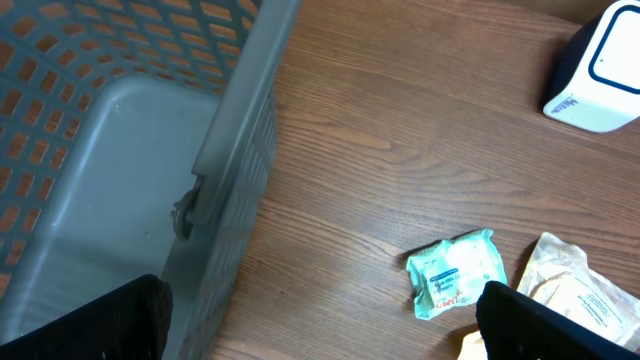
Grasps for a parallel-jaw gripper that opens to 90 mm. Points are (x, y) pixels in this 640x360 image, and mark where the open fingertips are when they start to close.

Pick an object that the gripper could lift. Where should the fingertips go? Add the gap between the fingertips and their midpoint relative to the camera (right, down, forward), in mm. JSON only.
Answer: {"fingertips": [[439, 234], [462, 310]], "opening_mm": 90, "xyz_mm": [153, 106, 381]}

